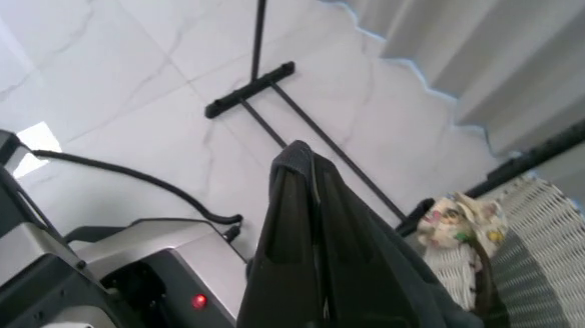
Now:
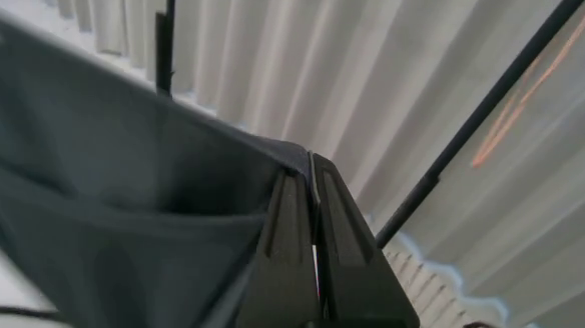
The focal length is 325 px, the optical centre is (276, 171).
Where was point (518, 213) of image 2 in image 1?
out of view
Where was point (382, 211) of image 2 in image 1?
[505, 124]
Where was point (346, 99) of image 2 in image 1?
out of view
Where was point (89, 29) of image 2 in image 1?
out of view
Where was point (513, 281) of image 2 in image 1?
out of view
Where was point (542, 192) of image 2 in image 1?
out of view
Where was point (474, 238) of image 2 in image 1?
out of view
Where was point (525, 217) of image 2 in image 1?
out of view
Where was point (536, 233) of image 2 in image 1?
out of view
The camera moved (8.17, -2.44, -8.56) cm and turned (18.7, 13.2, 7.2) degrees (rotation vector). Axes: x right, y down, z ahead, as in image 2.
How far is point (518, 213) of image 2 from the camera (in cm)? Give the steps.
Same point in image 1: out of view, so can't triangulate
Depth by eye ≈ 112.1 cm
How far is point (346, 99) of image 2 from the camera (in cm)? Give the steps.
Same point in image 1: out of view, so can't triangulate
Depth by eye ≈ 132.6 cm
